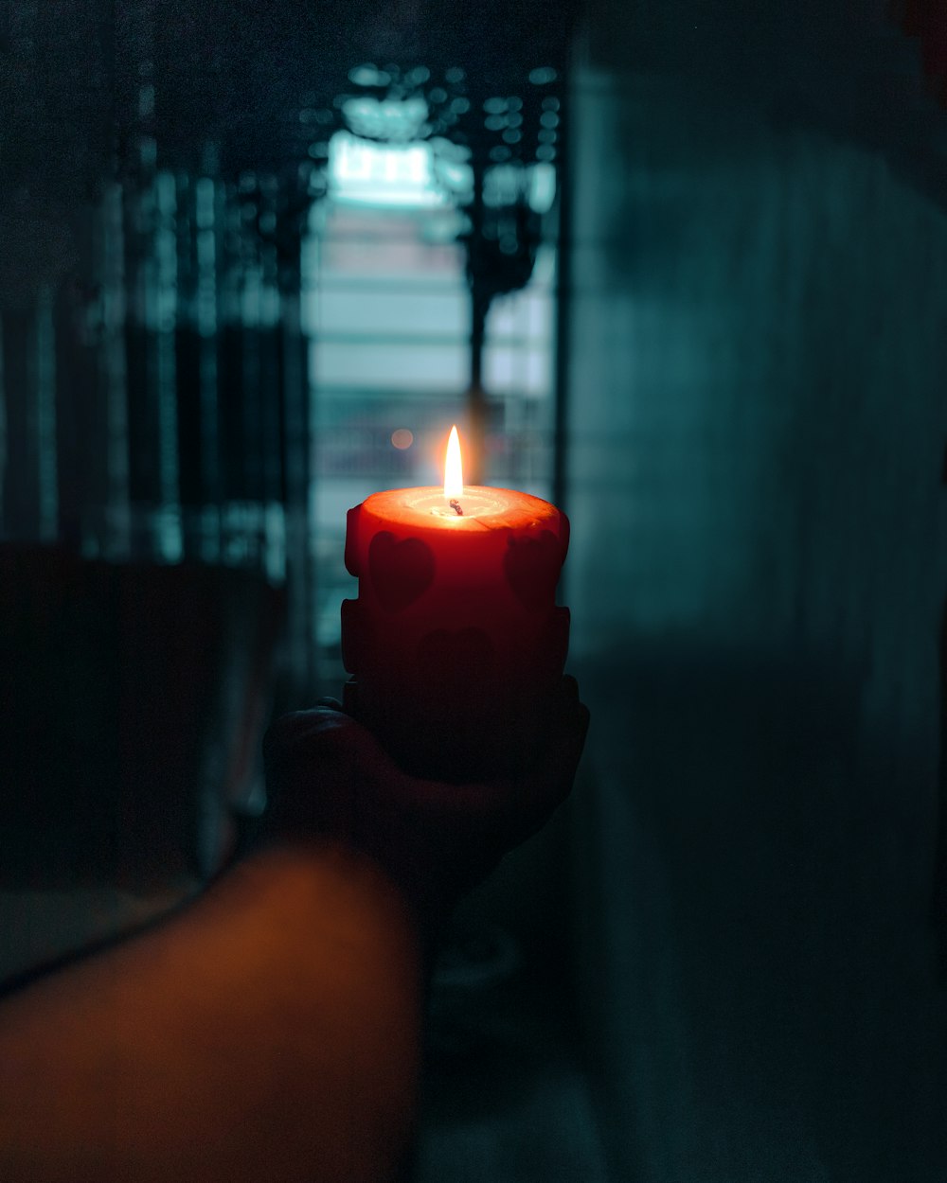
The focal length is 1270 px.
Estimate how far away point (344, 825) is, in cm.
41.4
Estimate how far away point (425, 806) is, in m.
0.404
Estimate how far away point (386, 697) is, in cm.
39.1
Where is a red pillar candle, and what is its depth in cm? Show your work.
Position in the image: (454, 623)
Edges: (451, 779), (454, 431)
Size in pixels = √((454 - 451)² + (779 - 431)²) = 348 px
Physical size ≈ 10.5 cm
Depth = focal length × physical size / size in pixels = 1270 × 10.5 / 348 = 38.3 cm
